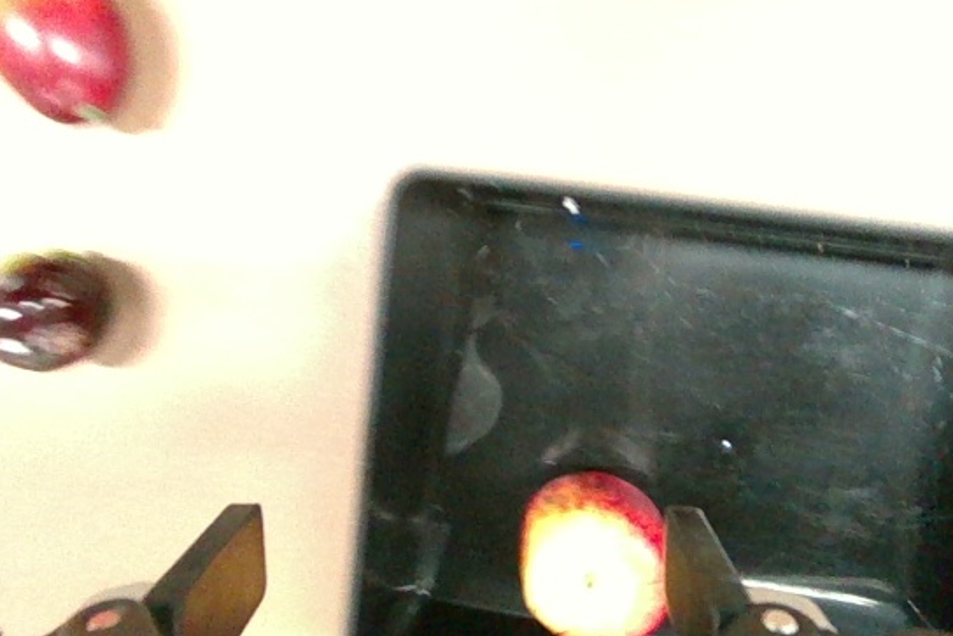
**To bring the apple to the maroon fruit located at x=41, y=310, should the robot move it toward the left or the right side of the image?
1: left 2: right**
1

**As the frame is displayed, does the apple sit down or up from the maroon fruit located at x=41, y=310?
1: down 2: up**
1

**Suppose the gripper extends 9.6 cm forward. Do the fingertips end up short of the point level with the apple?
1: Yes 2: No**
1

